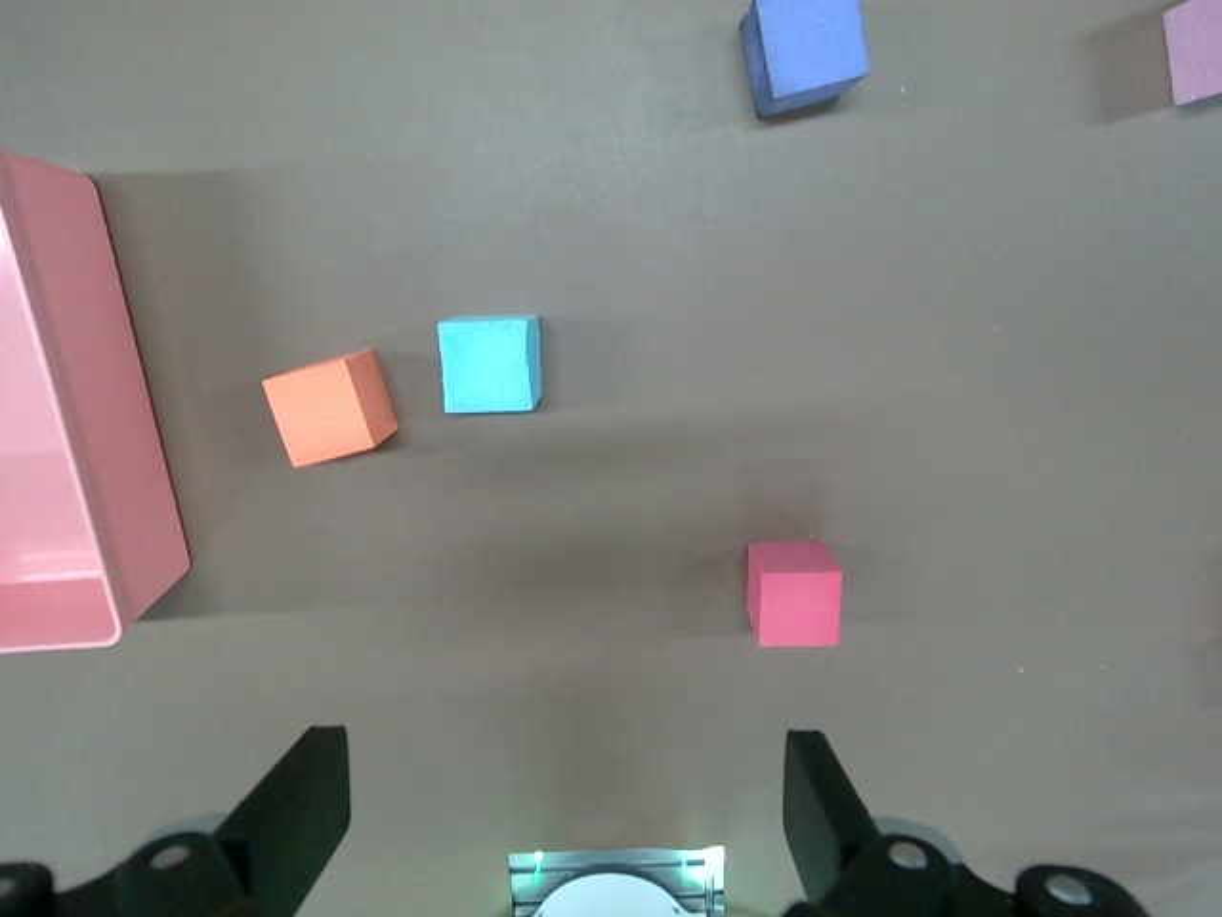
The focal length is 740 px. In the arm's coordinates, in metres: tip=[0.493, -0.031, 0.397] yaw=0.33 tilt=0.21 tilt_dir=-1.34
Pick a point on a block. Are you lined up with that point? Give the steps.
Block: pixel (333, 409)
Going straight down, the gripper lands at: (613, 391)
Gap right in the image ≈ -0.186 m
Gap up in the image ≈ 0.002 m
Image right, in the arm's axes = (cos(yaw), sin(yaw)) = (cos(0.33), sin(0.33)) = (0.946, 0.324)
Image up, in the arm's axes = (-sin(yaw), cos(yaw)) = (-0.324, 0.946)
Move = gap right · image right + gap up · image up = -0.186 · (0.946, 0.324) + 0.002 · (-0.324, 0.946) = (-0.177, -0.058) m
Goal = tip + move = (0.493, -0.031) + (-0.177, -0.058) = (0.316, -0.089) m
Length of the move = √((-0.177)² + (-0.058)²) = 0.186 m
Lined up (within 0.02 m)? 0.186 ≥ 0.02, so no
